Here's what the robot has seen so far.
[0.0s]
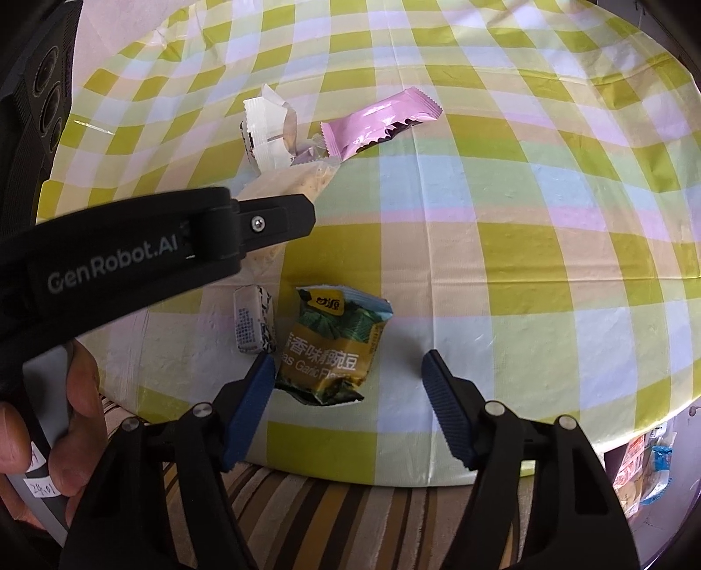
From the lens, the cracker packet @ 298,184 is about 118 mm away.
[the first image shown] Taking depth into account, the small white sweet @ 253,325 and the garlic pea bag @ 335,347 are 44 mm apart.
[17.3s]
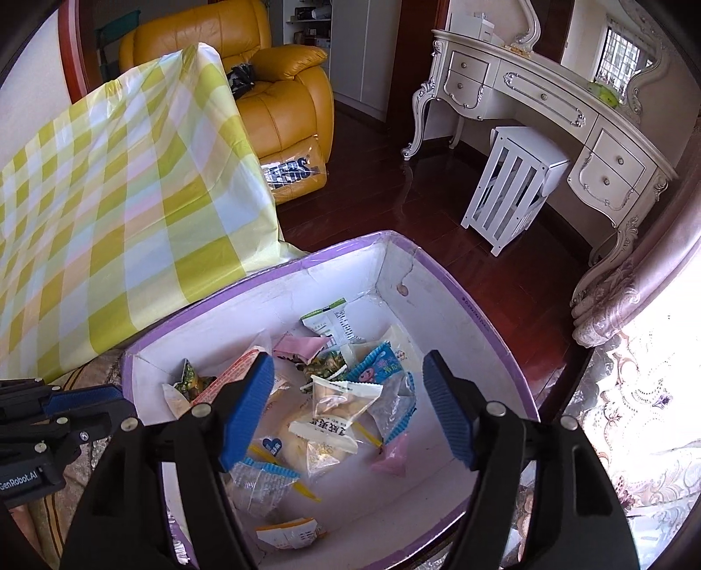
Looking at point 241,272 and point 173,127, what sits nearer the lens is point 241,272.
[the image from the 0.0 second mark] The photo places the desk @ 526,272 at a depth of 126 mm.
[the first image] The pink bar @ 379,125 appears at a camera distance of 156 mm.
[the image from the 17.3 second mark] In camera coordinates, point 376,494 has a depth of 222 mm.
